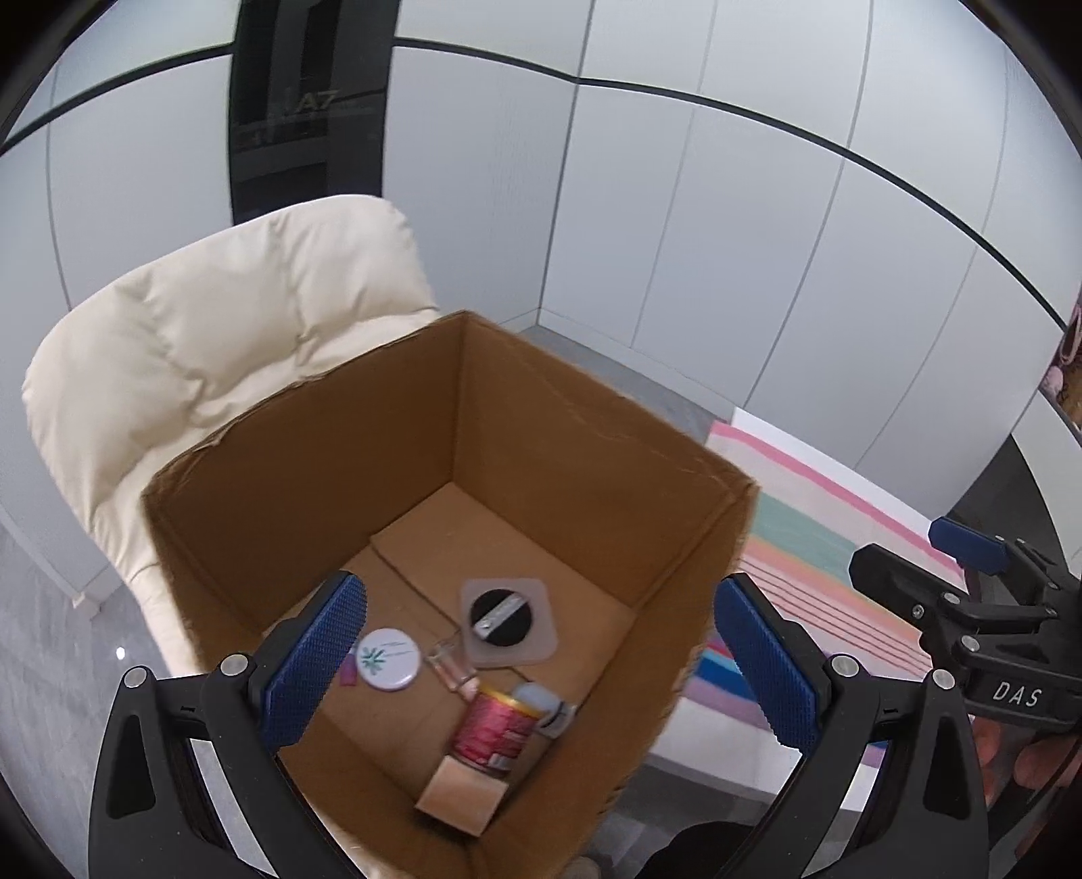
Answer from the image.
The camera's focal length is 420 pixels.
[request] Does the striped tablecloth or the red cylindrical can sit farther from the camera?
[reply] The striped tablecloth
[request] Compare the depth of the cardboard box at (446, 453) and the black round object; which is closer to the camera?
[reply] The black round object
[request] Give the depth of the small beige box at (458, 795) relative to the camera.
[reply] Roughly 218 millimeters
